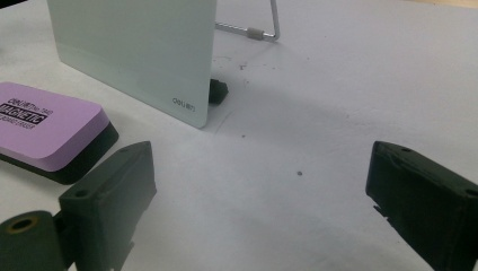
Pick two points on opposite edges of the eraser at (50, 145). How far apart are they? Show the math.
Actual span ~ 5.6 cm
Edge pixels: (43, 175), (62, 95)
Span in pixels = sqrt((62 - 43)**2 + (175 - 95)**2) = 82 px
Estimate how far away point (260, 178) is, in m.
0.14
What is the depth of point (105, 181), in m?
0.07
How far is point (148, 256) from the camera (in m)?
0.12
